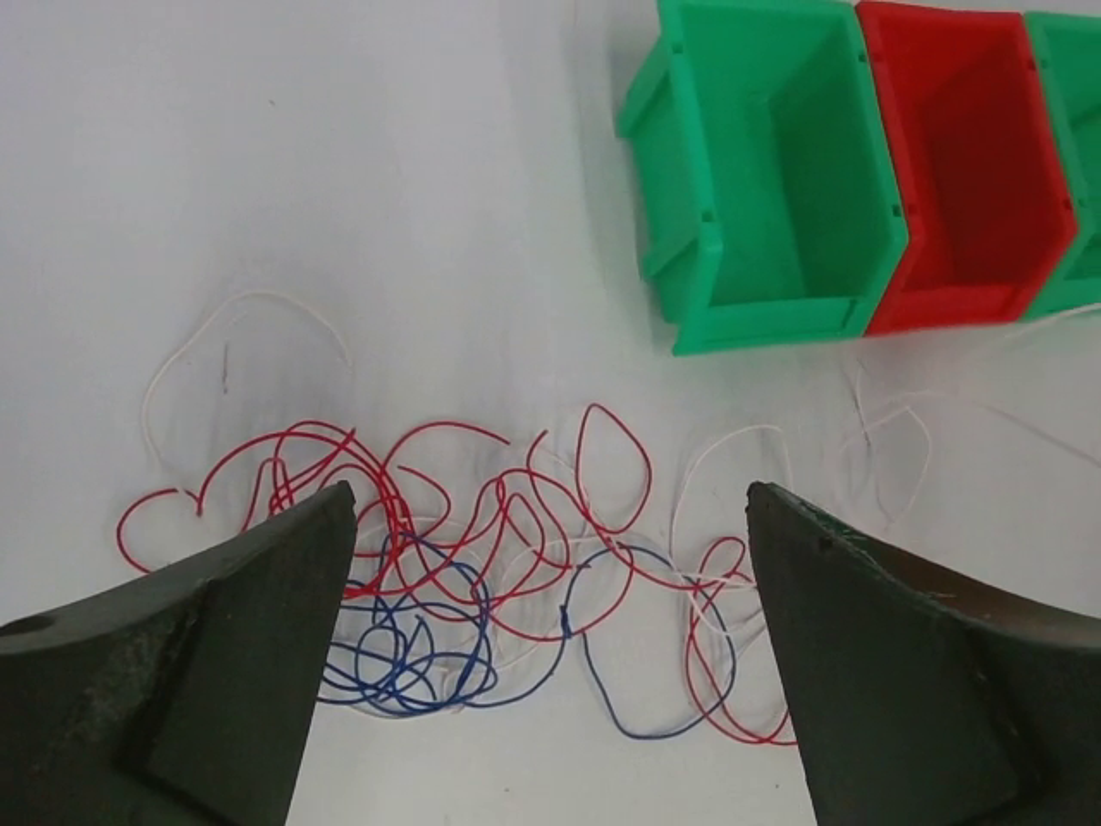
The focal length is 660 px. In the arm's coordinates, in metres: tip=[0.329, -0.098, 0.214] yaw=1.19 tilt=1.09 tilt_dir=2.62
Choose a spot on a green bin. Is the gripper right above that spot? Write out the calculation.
Green bin: pixel (750, 124)
Going straight down, the gripper lands at: (455, 523)
Gap right in the picture ≈ 0.182 m
Gap up in the picture ≈ 0.252 m
Picture right, in the arm's axes = (cos(yaw), sin(yaw)) = (cos(1.19), sin(1.19)) = (0.372, 0.928)
Picture up, in the arm's axes = (-sin(yaw), cos(yaw)) = (-0.928, 0.372)
Move = gap right × picture right + gap up × picture up = 0.182 × (0.372, 0.928) + 0.252 × (-0.928, 0.372) = (-0.166, 0.263) m
New position = tip + move = (0.329, -0.098) + (-0.166, 0.263) = (0.163, 0.165) m
Length of the move = √((-0.166)² + 0.263²) = 0.311 m
Lined up (within 0.02 m)? 0.311 ≥ 0.02, so no
